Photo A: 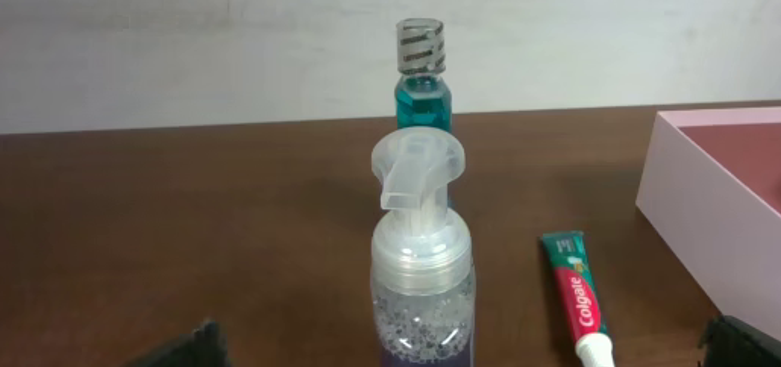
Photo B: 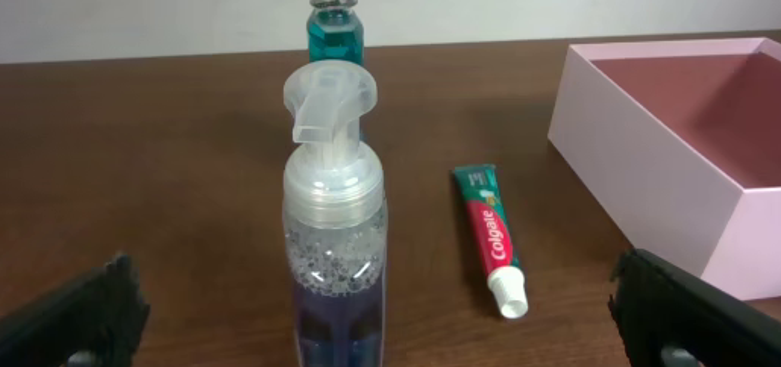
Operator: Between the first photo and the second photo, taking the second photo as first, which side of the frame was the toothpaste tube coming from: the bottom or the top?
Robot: The top.
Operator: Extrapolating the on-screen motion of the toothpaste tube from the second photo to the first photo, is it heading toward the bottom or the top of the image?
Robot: The bottom.
